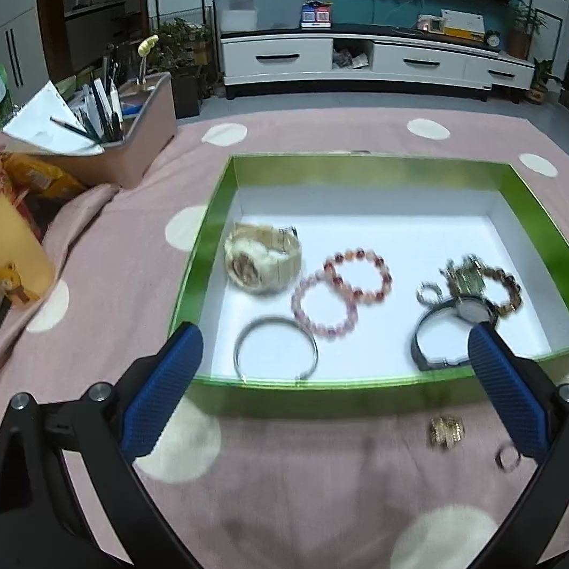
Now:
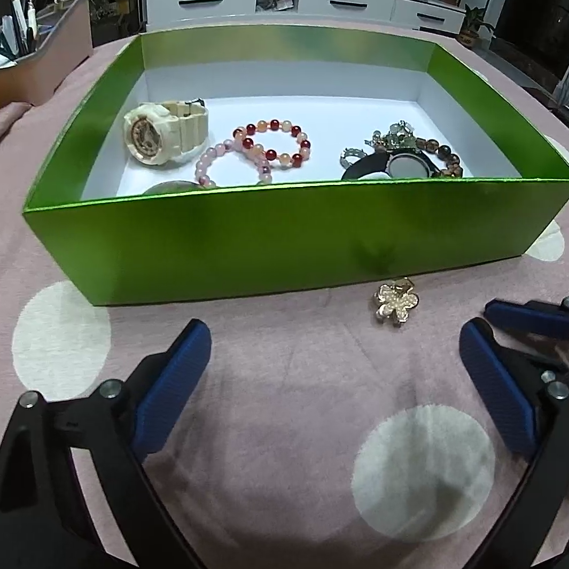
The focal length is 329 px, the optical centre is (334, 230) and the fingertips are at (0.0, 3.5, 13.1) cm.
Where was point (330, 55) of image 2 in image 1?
[413, 184]
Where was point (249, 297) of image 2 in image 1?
[333, 419]
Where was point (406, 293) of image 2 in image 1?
[455, 427]
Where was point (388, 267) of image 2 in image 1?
[444, 403]
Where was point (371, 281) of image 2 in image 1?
[430, 411]
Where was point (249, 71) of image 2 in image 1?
[337, 197]
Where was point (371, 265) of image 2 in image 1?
[432, 406]
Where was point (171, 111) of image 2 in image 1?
[267, 243]
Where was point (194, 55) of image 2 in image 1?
[284, 179]
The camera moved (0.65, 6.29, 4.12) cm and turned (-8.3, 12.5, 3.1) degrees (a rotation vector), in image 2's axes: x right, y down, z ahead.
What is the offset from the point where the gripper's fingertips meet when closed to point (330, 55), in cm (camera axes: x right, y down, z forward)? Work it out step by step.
Match in image 1: (413, 184)
Lens distortion: too large to triangulate
Depth: about 26.4 cm
Right of the camera: about -0.3 cm
Down from the camera: about -15.6 cm
From the fingertips = (right, down, depth) - fingertips = (-0.3, -15.6, 26.4) - (0.0, 3.5, 13.1) = (-0.3, -19.1, 13.3) cm
Would closing now pinch that exact spot? no
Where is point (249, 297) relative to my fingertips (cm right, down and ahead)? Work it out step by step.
Match in image 1: (333, 419)
Lens distortion: too large to triangulate
Depth: about 15.8 cm
Right of the camera = (x - centre x) * depth / focal length = (249 - 334) * 15.8 / 329 = -4.1 cm
Down from the camera = (y - centre y) * depth / focal length = (297 - 230) * 15.8 / 329 = 3.2 cm
From the fingertips = (right, down, depth) - fingertips = (-4.1, 3.2, 15.8) - (0.0, 3.5, 13.1) = (-4.1, -0.3, 2.7) cm
Would closing now pinch that exact spot? no
